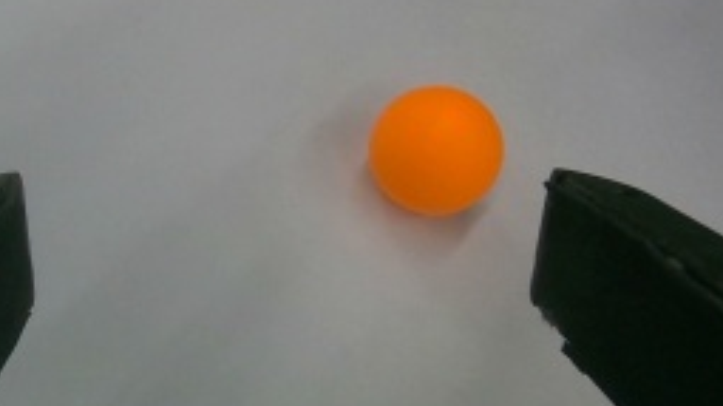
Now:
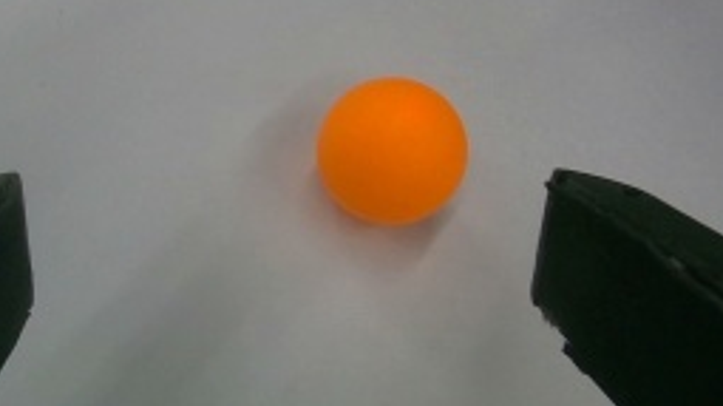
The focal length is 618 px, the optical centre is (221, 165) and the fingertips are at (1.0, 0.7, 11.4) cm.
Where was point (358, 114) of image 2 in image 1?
[405, 118]
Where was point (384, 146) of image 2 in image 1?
[430, 145]
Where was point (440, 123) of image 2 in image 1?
[480, 127]
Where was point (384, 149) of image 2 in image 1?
[430, 148]
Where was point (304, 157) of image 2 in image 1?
[355, 156]
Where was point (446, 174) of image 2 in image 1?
[484, 171]
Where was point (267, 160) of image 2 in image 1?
[319, 158]
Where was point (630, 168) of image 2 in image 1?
[646, 173]
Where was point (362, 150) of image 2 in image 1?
[410, 149]
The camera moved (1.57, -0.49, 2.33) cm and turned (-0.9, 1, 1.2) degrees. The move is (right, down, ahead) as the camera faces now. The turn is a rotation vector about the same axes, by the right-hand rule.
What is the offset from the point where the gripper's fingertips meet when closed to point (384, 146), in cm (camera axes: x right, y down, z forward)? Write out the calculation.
Same point in image 1: (430, 145)
Lens distortion: small
With the camera's turn undone = (430, 145) rotated by (0.9, -1, -1.2) degrees = (418, 131)
Disparity in x = 418 - 384 = 34 px
Pixels from centre = 418 - 221 = 197 px
Depth = (focal length × move right - pixels from centre × move ahead) / disparity = (618 × 1.57 - 197 × 2.33) / 34 = (970.26 - 459.01) / 34 = 511.25 / 34 = 15.0 cm
Right of the camera = (x - centre x) × depth / focal length = (384 - 221) × 15.0 / 618 = 4.0 cm
Down from the camera = (y - centre y) × depth / focal length = (146 - 165) × 15.0 / 618 = -0.5 cm
Offset = (right, down, depth) - fingertips = (4.0, -0.5, 15.0) - (1.0, 0.7, 11.4) = (3.0, -1.2, 3.6) cm
Would the fingertips close on that exact spot? no
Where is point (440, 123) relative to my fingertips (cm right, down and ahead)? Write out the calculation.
Same point in image 1: (480, 127)
Lens distortion: small
With the camera's turn undone = (480, 127) rotated by (0.9, -1, -1.2) degrees = (467, 112)
Disparity in x = 467 - 440 = 27 px
Pixels from centre = 467 - 221 = 246 px
Depth = (focal length × move right - pixels from centre × move ahead) / disparity = (618 × 1.57 - 246 × 2.33) / 27 = (970.26 - 573.18) / 27 = 397.08 / 27 = 14.7 cm
Right of the camera = (x - centre x) × depth / focal length = (440 - 221) × 14.7 / 618 = 5.2 cm
Down from the camera = (y - centre y) × depth / focal length = (123 - 165) × 14.7 / 618 = -1.0 cm
Offset = (right, down, depth) - fingertips = (5.2, -1.0, 14.7) - (1.0, 0.7, 11.4) = (4.2, -1.7, 3.3) cm
Would the fingertips close on that exact spot? no
